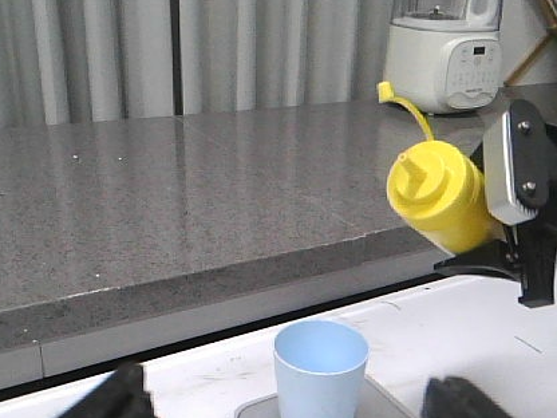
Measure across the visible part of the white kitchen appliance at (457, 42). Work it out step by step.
Real span ≈ 21.8 cm
Endpoints: (388, 40), (498, 44)
Span in pixels = √((498 - 388)² + (44 - 40)²) = 110 px
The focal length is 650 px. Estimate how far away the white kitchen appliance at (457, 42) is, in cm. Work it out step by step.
Distance from the camera = focal length · real span / span in pixels = 650 · 21.8 / 110 = 128.8 cm
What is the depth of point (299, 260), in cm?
73.8
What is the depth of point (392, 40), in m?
1.365
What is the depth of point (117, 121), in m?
1.215
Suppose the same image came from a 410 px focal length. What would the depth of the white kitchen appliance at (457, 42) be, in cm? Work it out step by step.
Distance from the camera = focal length · real span / span in pixels = 410 · 21.8 / 110 = 81.3 cm
